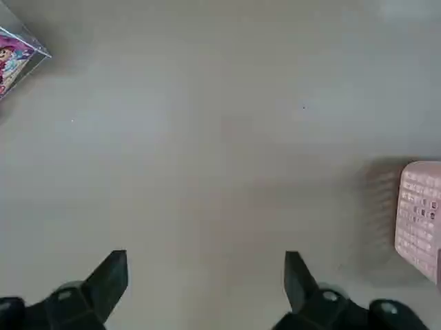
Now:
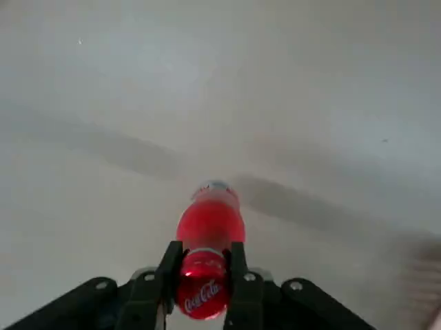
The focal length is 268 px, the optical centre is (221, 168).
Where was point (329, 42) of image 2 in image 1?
[235, 62]
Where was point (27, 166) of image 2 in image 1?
[63, 222]
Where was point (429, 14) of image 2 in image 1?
[287, 24]
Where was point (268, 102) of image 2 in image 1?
[212, 113]
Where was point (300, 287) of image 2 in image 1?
on the gripper
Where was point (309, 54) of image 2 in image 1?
[225, 74]
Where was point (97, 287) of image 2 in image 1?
on the gripper
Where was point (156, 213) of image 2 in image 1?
[167, 219]
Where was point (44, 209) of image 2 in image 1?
[85, 249]
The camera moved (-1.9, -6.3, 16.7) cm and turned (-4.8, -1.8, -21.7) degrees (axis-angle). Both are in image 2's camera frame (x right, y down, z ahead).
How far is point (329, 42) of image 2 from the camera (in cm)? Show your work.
Same point in image 1: (235, 62)
Lens distortion: small
Without the rotation = (235, 62) rotated by (4.8, 1.8, 21.7) degrees = (288, 50)
Shift in x = 288 − 329 = -41 px
Pixels from centre = 288 − 221 = 67 px
Depth = (focal length × move right − pixels from centre × move ahead) ÷ shift = (268 × (-1.9) − 67 × 16.7) ÷ (-41) = (-509.2 − 1118.9) ÷ (-41) = -1628.1 ÷ (-41) = 39.7 cm
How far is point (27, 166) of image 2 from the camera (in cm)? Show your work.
Same point in image 1: (63, 222)
Lens distortion: small
Without the rotation = (63, 222) rotated by (4.8, 1.8, 21.7) degrees = (70, 140)
Shift in x = 70 − 27 = 43 px
Pixels from centre = 70 − 221 = -151 px
Depth = (focal length × move right − pixels from centre × move ahead) ÷ shift = (268 × (-1.9) − (-151) × 16.7) ÷ 43 = (-509.2 − (-2521.7)) ÷ 43 = 2012.5 ÷ 43 = 46.8 cm
